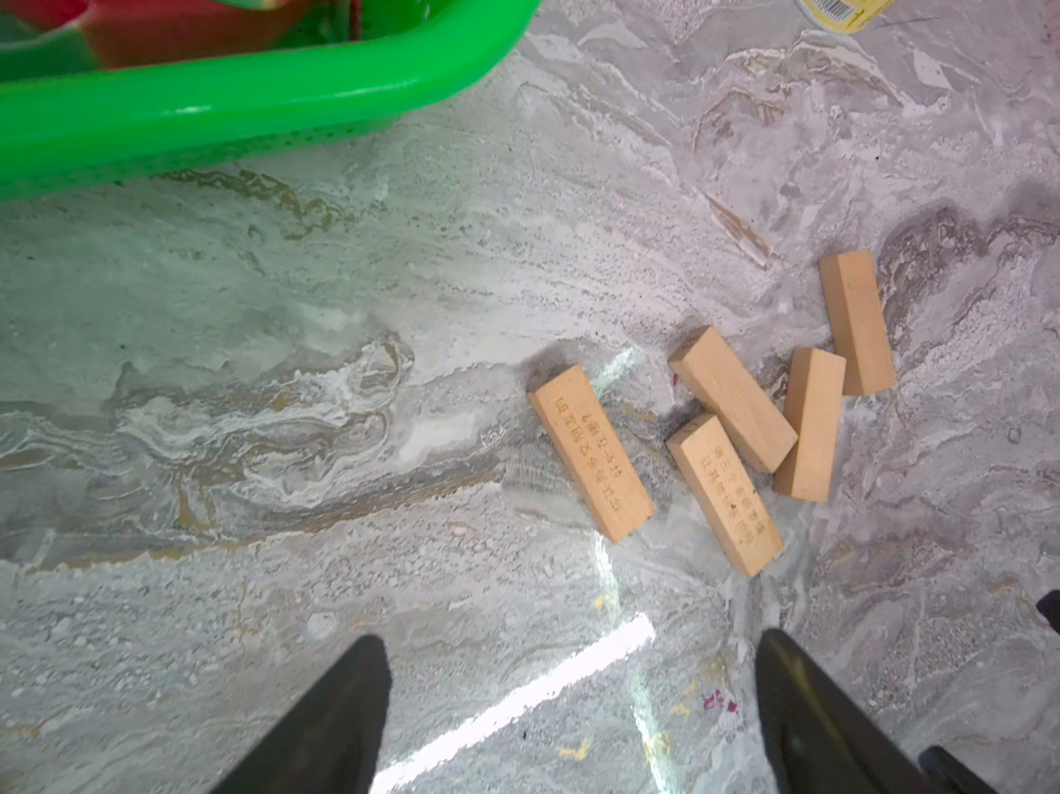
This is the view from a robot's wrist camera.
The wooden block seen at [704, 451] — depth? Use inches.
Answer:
9.5 in.
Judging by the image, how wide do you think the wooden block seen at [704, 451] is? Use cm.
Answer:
2.8 cm.
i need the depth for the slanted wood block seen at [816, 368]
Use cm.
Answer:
26.4 cm.
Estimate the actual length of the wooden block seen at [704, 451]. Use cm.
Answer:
7.9 cm.
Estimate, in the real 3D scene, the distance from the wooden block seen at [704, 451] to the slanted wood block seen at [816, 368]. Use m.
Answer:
0.080 m.
